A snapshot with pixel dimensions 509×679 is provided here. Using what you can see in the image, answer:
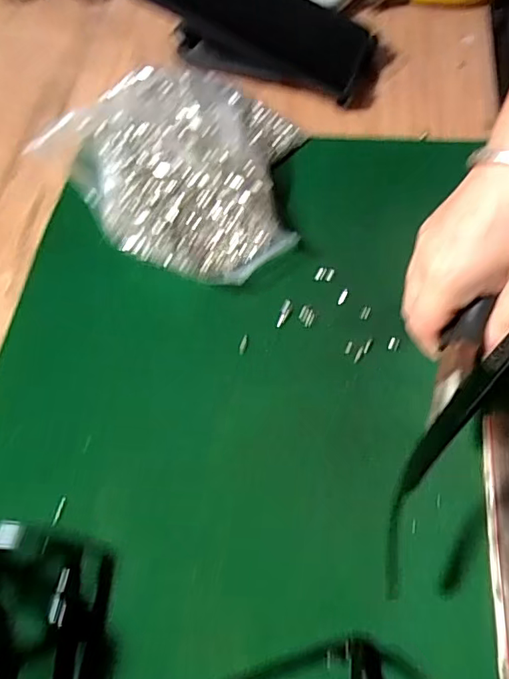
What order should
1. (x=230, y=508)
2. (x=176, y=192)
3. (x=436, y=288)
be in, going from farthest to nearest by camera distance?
(x=176, y=192) → (x=230, y=508) → (x=436, y=288)

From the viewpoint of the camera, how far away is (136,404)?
0.32 metres

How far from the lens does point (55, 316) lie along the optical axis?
34.0 centimetres

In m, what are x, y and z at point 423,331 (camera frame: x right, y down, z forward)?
(0.087, -0.005, 0.256)

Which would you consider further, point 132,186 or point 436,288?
point 132,186

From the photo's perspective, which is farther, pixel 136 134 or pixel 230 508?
pixel 136 134

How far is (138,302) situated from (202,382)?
2.54 inches

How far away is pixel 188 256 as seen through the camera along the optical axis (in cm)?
33.7

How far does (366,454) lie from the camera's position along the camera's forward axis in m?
0.29

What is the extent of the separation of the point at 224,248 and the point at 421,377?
146mm

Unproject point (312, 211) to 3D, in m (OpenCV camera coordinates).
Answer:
(0.041, -0.088, 0.343)

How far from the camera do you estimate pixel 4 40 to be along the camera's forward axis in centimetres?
46.7

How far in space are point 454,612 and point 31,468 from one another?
0.23 metres

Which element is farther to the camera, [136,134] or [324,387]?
[136,134]

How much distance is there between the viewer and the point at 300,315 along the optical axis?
1.046 feet

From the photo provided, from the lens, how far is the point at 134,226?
0.34 meters

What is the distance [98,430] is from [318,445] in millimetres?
122

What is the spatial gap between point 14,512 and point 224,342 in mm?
135

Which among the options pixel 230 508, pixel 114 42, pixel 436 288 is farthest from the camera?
pixel 114 42

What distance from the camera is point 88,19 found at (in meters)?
0.47

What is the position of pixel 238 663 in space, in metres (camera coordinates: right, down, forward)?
(-0.003, 0.145, 0.262)

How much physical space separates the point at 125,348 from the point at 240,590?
0.15 m

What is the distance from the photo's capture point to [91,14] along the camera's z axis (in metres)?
0.47
